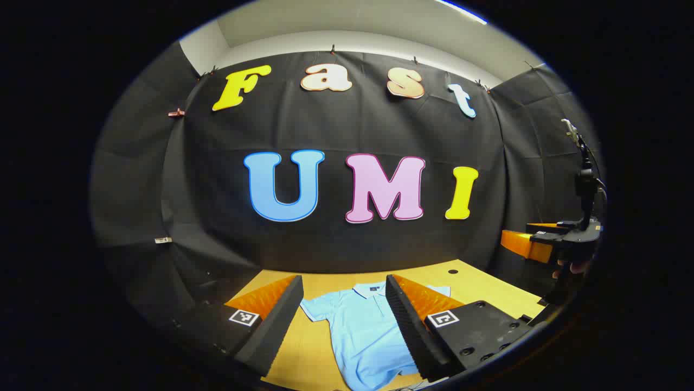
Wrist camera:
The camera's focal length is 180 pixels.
**How far away does point (363, 176) sit from the point where this was shot?
[a] 115.9 cm
[b] 67.6 cm
[c] 198.8 cm
[d] 341.0 cm**
b

**Please tell me the depth of point (413, 271) as seen from the camera.
[a] 69.6 cm
[b] 34.2 cm**
a

**How far back is point (311, 234) relative to point (370, 310), as seen by the camera?
[a] 13.2 cm
[b] 25.8 cm**
b

**I'm wondering how far point (363, 176) is from point (375, 210).
[a] 9.6 cm
[b] 16.6 cm
[c] 5.5 cm
[d] 28.8 cm**
b

